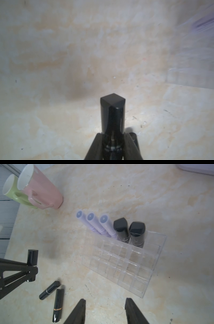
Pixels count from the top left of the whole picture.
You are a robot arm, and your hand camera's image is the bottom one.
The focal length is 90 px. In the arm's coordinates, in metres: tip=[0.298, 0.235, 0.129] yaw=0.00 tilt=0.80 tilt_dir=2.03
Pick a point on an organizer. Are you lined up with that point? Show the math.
Organizer: at (124, 269)
Spot straight below the gripper: (127, 286)
Offset right in the picture ≈ -0.006 m
Offset up in the picture ≈ 0.034 m
Picture right, in the arm's axes = (cos(yaw), sin(yaw)) = (cos(0.00), sin(0.00)) = (1.000, 0.000)
Picture up, in the arm's axes = (-sin(yaw), cos(yaw)) = (0.000, 1.000)
Move = offset right × picture right + offset up × picture up = -0.006 × (1.000, 0.000) + 0.034 × (0.000, 1.000) = (-0.006, 0.034) m
New position = tip + move = (0.298, 0.235) + (-0.006, 0.034) = (0.292, 0.269) m
Distance to move = √((-0.006)² + 0.034²) = 0.035 m
Lined up (within 0.02 m)? 0.035 ≥ 0.02, so no
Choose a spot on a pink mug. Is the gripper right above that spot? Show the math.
Pink mug: at (42, 188)
Spot straight below the gripper: (127, 286)
Offset right in the picture ≈ -0.223 m
Offset up in the picture ≈ 0.251 m
Picture right, in the arm's axes = (cos(yaw), sin(yaw)) = (cos(0.00), sin(0.00)) = (1.000, 0.000)
Picture up, in the arm's axes = (-sin(yaw), cos(yaw)) = (0.000, 1.000)
Move = offset right × picture right + offset up × picture up = -0.223 × (1.000, 0.000) + 0.251 × (0.000, 1.000) = (-0.223, 0.251) m
New position = tip + move = (0.298, 0.235) + (-0.223, 0.251) = (0.075, 0.486) m
Distance to move = √((-0.223)² + 0.251²) = 0.336 m
Lined up (within 0.02 m)? 0.336 ≥ 0.02, so no
